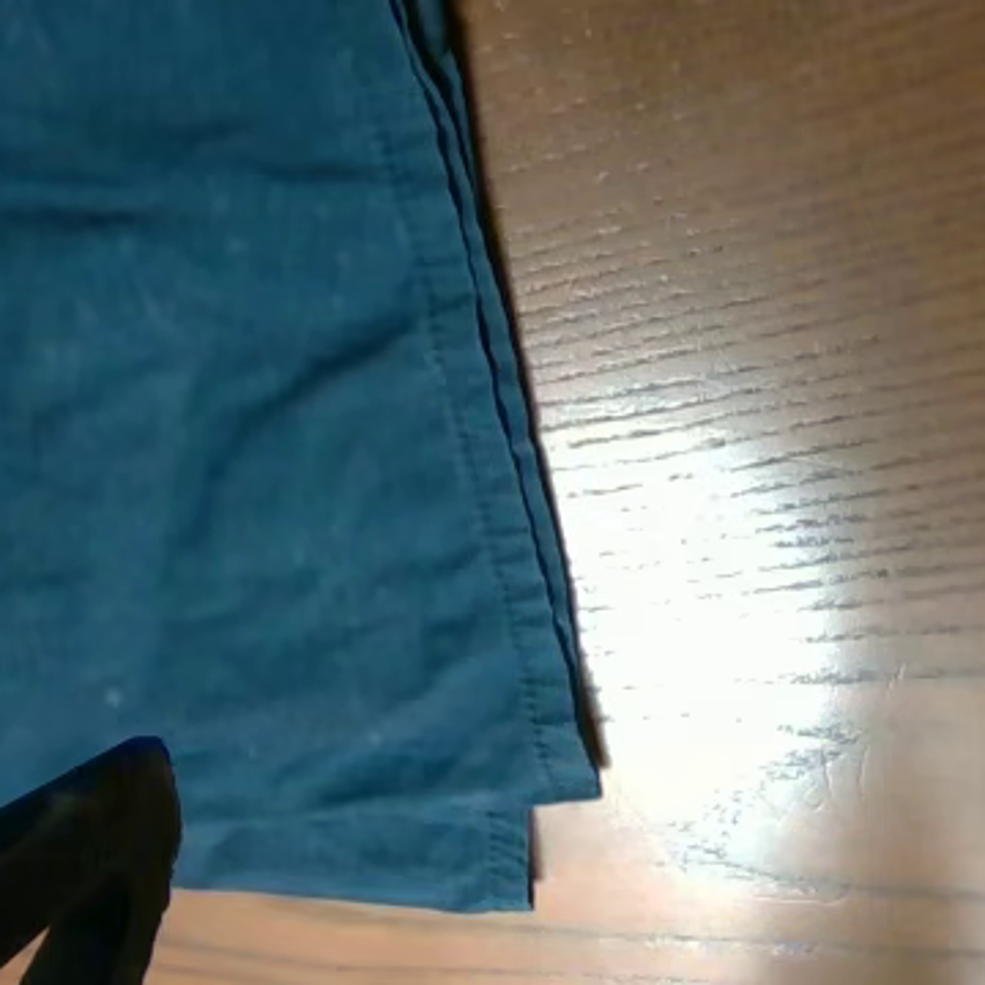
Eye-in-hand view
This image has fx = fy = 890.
[request] Would you say the cloth at (135, 480) is left or right of the gripper?
[reply] left
